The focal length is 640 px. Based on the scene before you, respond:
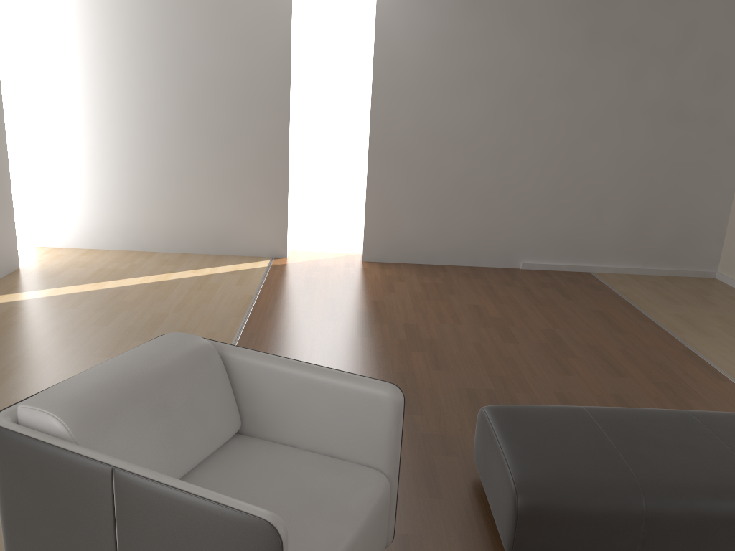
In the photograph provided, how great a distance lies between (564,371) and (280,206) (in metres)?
3.05

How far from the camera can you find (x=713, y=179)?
5.83m

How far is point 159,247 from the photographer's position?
5870mm

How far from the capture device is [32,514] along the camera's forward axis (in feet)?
5.42

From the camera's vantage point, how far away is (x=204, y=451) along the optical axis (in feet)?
6.60

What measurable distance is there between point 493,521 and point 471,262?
3.77 metres

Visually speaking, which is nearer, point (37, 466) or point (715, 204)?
point (37, 466)

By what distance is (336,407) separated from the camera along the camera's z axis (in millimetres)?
2054

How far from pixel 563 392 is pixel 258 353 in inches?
79.3

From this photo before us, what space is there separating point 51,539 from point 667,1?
586 cm

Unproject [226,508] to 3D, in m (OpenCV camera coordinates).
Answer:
(-0.31, 0.50, 1.38)

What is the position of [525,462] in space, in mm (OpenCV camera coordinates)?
(545, 644, 2193)

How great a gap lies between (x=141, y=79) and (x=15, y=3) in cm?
114

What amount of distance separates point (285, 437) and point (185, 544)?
2.41 feet

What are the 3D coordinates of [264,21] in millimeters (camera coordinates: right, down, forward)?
(-866, -2133, 5350)

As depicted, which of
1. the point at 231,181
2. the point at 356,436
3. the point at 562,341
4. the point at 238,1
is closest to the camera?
the point at 356,436

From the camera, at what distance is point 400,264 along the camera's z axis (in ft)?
19.5

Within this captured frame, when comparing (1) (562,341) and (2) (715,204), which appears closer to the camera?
(1) (562,341)

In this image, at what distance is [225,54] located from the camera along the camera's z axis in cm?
541

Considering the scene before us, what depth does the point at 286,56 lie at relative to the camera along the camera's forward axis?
543cm

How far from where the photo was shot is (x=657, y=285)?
572 cm

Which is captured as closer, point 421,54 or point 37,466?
point 37,466

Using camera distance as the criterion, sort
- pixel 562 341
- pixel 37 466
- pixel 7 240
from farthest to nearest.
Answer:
pixel 7 240
pixel 562 341
pixel 37 466
